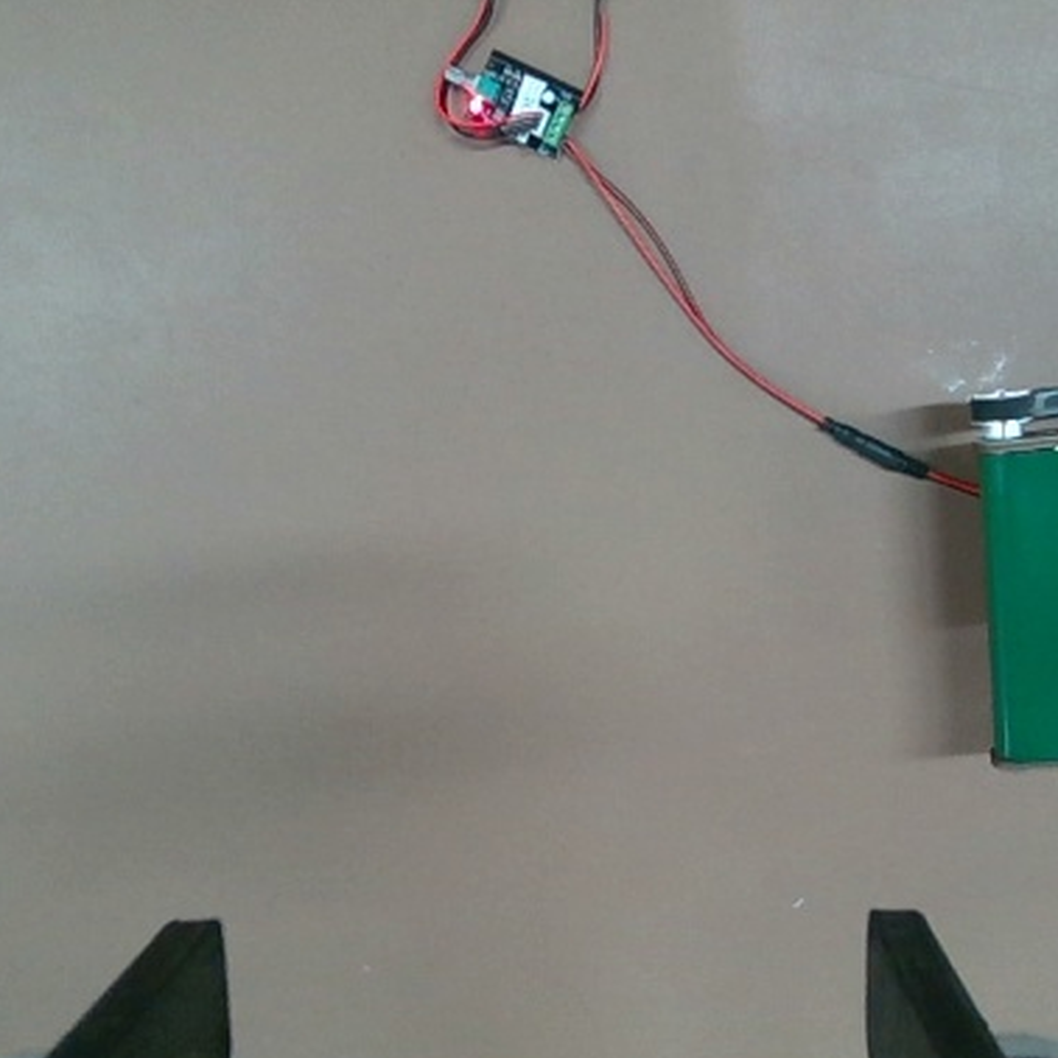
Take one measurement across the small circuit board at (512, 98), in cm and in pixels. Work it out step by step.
True size ≈ 5.0 cm
Endpoints: (478, 81), (570, 127)
Size in the image = √((570 - 478)² + (127 - 81)²) = 103 px
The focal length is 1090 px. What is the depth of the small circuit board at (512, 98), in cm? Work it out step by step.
Depth = focal length · true size / size in the image = 1090 · 5.0 / 103 = 52.9 cm
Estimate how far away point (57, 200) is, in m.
0.552
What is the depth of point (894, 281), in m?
0.545
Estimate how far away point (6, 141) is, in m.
0.548
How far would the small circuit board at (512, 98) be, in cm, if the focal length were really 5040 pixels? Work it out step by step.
Depth = focal length · true size / size in the image = 5040 · 5.0 / 103 = 244.7 cm
